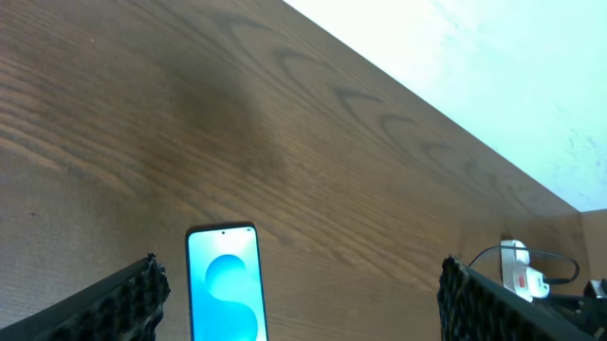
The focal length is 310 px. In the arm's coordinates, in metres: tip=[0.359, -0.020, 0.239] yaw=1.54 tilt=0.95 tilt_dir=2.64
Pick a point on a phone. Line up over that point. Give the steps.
Phone: pixel (222, 245)
Spot straight below the gripper: (165, 280)
Error right in the image ≈ 0.050 m
Error up in the image ≈ 0.035 m
Image right, in the arm's axes = (cos(yaw), sin(yaw)) = (cos(1.54), sin(1.54)) = (0.031, 1.000)
Image up, in the arm's axes = (-sin(yaw), cos(yaw)) = (-1.000, 0.031)
Move = error right × image right + error up × image up = 0.050 × (0.031, 1.000) + 0.035 × (-1.000, 0.031) = (-0.033, 0.051) m
New position = tip + move = (0.359, -0.020) + (-0.033, 0.051) = (0.326, 0.031) m
Distance to move = √((-0.033)² + 0.051²) = 0.061 m
Lined up before the move (within 0.02 m)? 0.061 ≥ 0.02, so no
